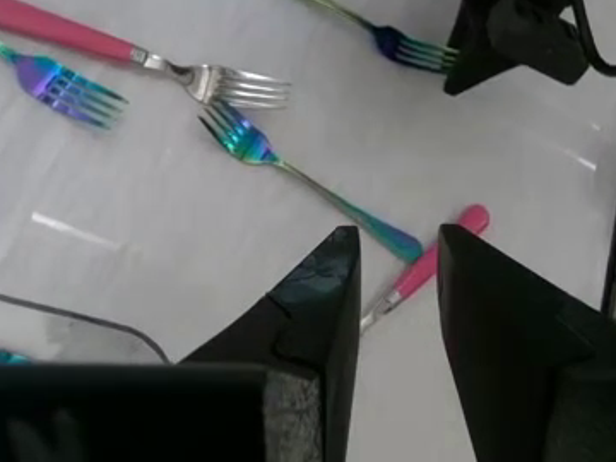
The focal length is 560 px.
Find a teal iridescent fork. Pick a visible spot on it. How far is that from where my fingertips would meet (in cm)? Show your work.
Where the fingertips would meet: pixel (391, 256), depth ≈ 11.0 cm
Teal iridescent fork: pixel (238, 136), depth ≈ 35.0 cm
Ahead = object depth - fingertip depth = 35.0 - 11.0 = 24.0 cm
Right of the fingertips ≈ -7.4 cm
Down from the fingertips ≈ -3.4 cm
Distance = √(ahead² + right² + down²) = √(24.0² + (-7.4)² + (-3.4)²) = 25.3 cm
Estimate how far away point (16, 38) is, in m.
0.319
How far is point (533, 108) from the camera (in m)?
0.451
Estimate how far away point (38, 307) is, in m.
0.299
